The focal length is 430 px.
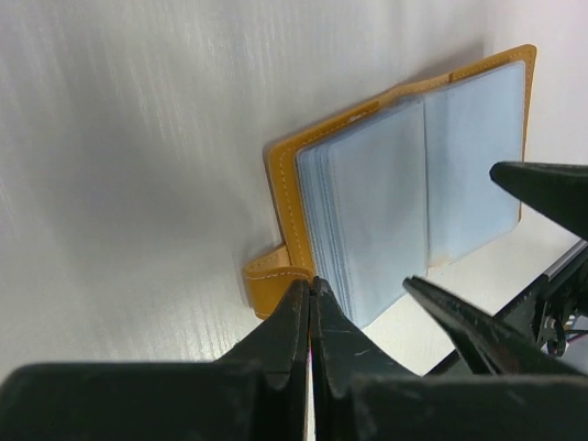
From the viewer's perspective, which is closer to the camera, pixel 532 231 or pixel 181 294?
pixel 181 294

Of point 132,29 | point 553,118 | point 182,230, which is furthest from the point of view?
point 553,118

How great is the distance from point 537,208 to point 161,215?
0.161 metres

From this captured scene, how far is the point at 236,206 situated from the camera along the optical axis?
0.152 metres

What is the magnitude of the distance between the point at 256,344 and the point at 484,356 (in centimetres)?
10.7

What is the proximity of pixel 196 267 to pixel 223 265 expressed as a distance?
11mm

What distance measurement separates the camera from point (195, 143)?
0.446 ft

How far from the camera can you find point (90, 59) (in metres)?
0.111

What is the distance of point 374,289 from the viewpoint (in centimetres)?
20.2

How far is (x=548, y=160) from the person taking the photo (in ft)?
1.076

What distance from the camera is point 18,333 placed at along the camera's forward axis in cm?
11.8

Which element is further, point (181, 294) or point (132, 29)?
point (181, 294)

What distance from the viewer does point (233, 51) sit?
135 mm

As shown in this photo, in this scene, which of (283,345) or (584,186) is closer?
(283,345)

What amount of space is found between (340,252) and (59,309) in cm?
10.4

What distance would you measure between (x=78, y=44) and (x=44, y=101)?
0.054 ft

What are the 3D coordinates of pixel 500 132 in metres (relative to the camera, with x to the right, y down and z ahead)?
(0.106, -0.045, 0.216)

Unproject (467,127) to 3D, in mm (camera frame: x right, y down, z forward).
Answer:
(84, -45, 206)

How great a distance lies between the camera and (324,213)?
0.555ft

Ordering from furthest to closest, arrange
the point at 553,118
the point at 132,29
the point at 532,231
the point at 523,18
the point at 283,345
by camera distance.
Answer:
the point at 532,231 > the point at 553,118 > the point at 523,18 > the point at 132,29 > the point at 283,345

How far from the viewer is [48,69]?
106 millimetres

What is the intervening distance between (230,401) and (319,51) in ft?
0.477

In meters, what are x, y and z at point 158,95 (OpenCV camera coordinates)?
(-0.038, -0.036, 0.124)
